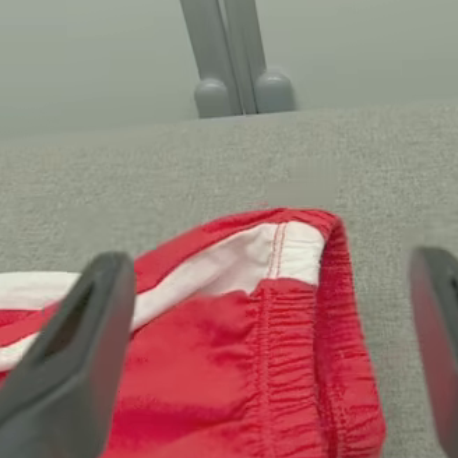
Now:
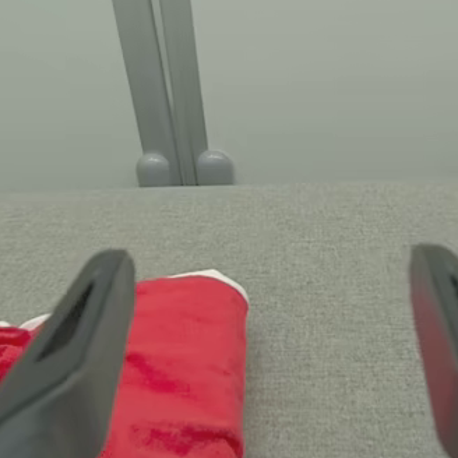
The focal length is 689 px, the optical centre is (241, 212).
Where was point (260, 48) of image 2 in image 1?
out of view
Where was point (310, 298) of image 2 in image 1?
[392, 232]
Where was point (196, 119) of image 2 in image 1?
[252, 39]
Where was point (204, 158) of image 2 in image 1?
[263, 80]
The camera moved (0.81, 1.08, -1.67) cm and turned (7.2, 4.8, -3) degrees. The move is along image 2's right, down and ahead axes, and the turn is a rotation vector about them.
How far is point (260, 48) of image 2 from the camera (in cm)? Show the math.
Match in image 1: out of view, so can't triangulate
Depth ≈ 69.0 cm
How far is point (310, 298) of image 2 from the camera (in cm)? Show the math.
Match in image 1: (392, 232)
Lens distortion: small
Corrected for the turn = (392, 232) rotated by (-7.2, -4.8, 3) degrees = (330, 325)
Disparity in y = 325 - 298 = 27 px
Pixels from centre = 325 - 212 = 113 px
Depth = (focal length · move down - pixels from centre · move ahead) / disparity = (689 · 1.08 - 113 · (-1.67)) / 27 = (744.12 - (-188.71)) / 27 = 932.83 / 27 = 34.5 cm
